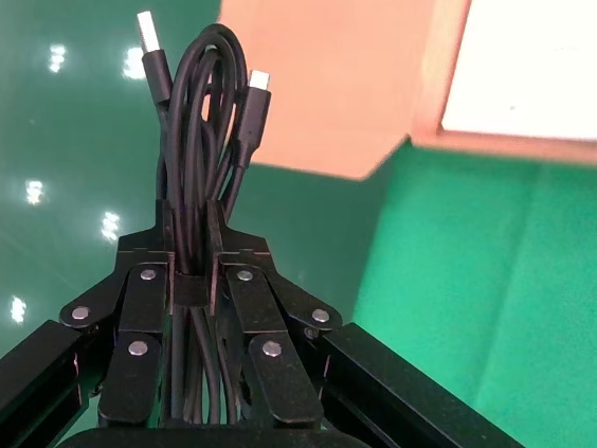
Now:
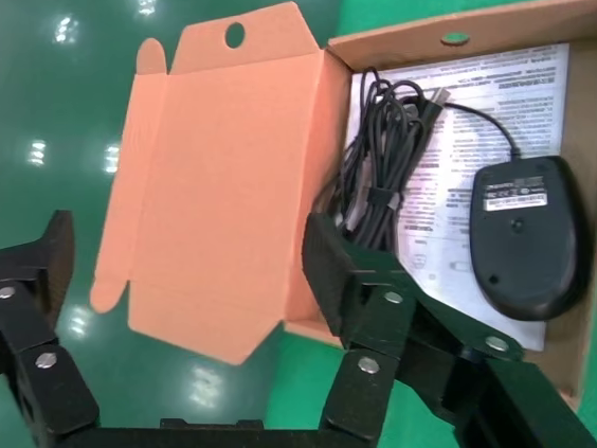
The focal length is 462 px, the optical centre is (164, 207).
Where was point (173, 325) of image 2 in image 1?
[280, 160]
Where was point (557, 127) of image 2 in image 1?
out of view
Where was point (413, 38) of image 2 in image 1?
out of view
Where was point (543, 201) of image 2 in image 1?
out of view
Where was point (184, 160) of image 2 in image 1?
out of view
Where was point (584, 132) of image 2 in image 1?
out of view
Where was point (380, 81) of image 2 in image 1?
out of view
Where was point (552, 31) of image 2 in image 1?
out of view
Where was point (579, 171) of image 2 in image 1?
out of view
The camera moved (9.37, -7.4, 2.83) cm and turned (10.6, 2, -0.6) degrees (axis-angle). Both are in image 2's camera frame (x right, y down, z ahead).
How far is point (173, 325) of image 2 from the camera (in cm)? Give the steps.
In image 1: (280, 160)
Lens distortion: small
With the camera's turn undone = (280, 160) rotated by (-10.6, -2, 0.6) degrees = (263, 247)
Parallax in x = 263 − 173 = 90 px
Pixels from centre = 263 − 164 = 99 px
Depth = (focal length × move right − pixels from centre × move ahead) ÷ parallax = (462 × 9.37 − 99 × 2.83) ÷ 90 = (4328.94 − 280.17) ÷ 90 = 4048.77 ÷ 90 = 45.0 cm
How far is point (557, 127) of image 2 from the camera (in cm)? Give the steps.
In image 1: out of view, so can't triangulate
Estimated depth ≈ 29.9 cm
